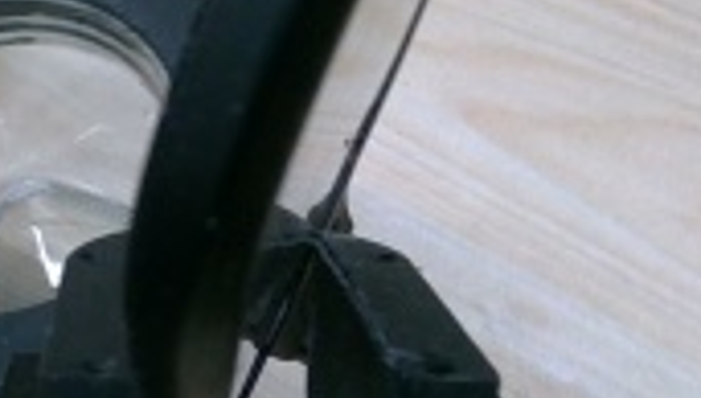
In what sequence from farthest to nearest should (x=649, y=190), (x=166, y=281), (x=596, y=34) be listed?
(x=596, y=34), (x=649, y=190), (x=166, y=281)

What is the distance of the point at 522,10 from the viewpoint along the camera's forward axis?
0.842 feet

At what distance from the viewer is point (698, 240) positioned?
0.229 meters

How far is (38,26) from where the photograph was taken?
0.143m

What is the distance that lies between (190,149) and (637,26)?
225 millimetres

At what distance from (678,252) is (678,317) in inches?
0.66

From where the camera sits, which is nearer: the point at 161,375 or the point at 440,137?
the point at 161,375

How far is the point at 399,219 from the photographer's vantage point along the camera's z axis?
22.1 centimetres

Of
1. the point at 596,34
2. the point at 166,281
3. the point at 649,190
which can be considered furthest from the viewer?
the point at 596,34

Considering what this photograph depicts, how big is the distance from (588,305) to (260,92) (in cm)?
17.7

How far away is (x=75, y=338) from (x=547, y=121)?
18.4cm

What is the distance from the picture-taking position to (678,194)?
234 mm

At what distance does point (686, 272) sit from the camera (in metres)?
0.224

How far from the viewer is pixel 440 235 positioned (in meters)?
0.221

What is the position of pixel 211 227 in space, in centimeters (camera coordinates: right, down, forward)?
(-0.9, 0.2, 5.5)

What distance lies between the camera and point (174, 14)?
139 mm

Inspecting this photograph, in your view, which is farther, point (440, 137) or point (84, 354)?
point (440, 137)

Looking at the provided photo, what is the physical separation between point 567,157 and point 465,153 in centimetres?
2.5

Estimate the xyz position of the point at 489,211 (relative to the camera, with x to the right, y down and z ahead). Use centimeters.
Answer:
(3.2, 0.3, 22.6)

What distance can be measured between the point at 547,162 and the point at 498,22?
4.3 centimetres

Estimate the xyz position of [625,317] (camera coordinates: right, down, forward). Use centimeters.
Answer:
(6.0, 2.7, 21.6)

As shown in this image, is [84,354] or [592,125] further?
[592,125]

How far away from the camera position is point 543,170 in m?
0.233
